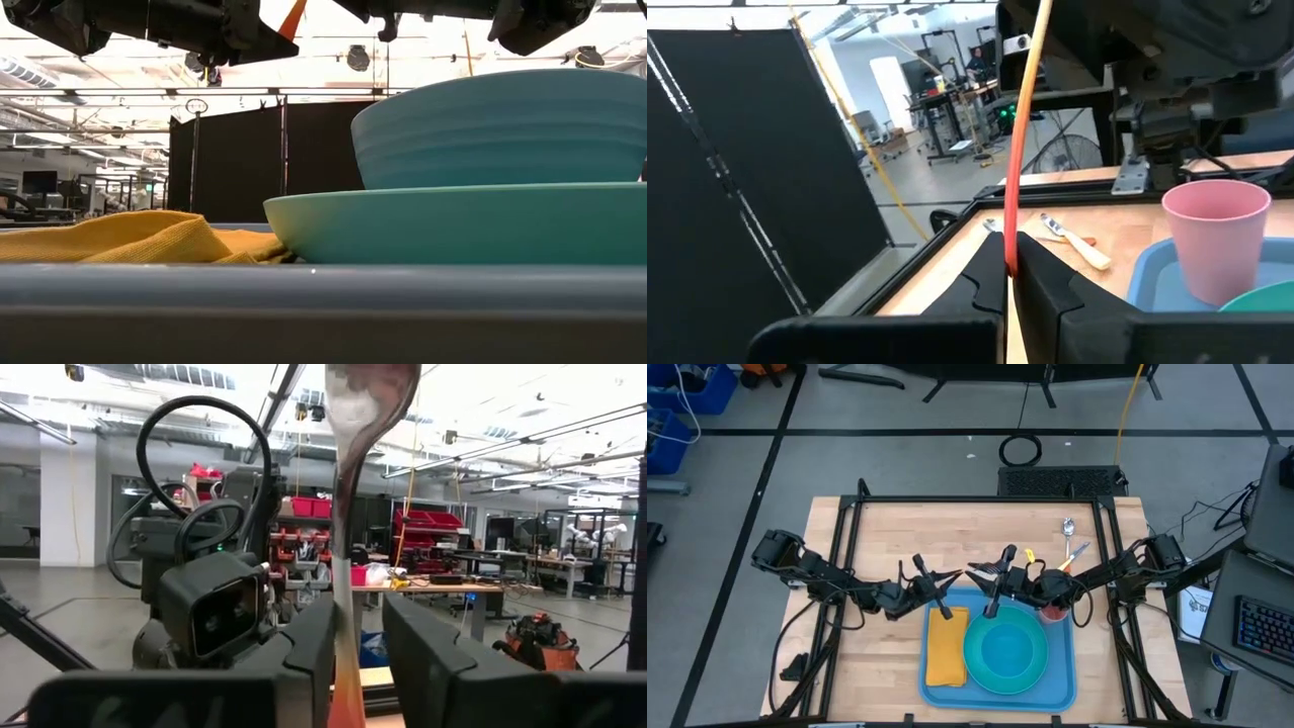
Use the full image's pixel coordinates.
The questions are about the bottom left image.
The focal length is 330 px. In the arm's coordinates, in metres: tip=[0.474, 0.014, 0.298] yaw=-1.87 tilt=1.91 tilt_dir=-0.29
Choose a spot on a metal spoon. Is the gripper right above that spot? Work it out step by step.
Metal spoon: at (349, 476)
Where the gripper would land: (353, 691)
Error right in the picture: about -0.005 m
Error up in the picture: about -0.011 m (as if seen from straight overhead; perspective puts the point's pixel above the landing spot)
Picture right, in the arm's axes = (cos(yaw), sin(yaw)) = (cos(-1.87), sin(-1.87)) = (-0.295, -0.956)
Picture up, in the arm's axes = (-sin(yaw), cos(yaw)) = (0.956, -0.295)
Move = error right * picture right + error up * picture up = -0.005 * (-0.295, -0.956) + (-0.011) * (0.956, -0.295) = (-0.009, 0.008) m
Goal = tip + move = (0.474, 0.014) + (-0.009, 0.008) = (0.465, 0.022) m
Distance to move = sqrt((-0.009)^2 + 0.008^2) = 0.012 m
Lined up (within 0.02 m)? 0.012 < 0.02, so yes
